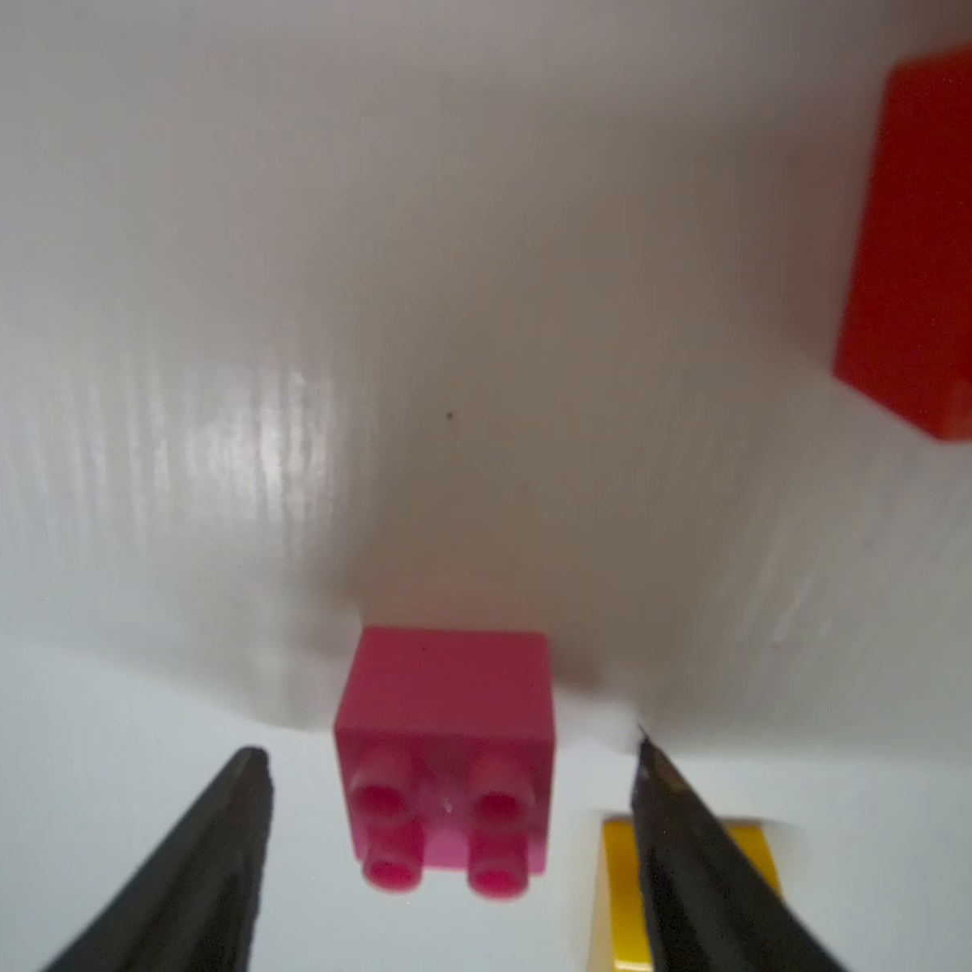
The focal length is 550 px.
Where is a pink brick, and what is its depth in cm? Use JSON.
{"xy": [448, 699], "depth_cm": 8.4}
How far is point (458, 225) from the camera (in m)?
0.065
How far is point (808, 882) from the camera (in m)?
0.115
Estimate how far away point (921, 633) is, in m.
0.087
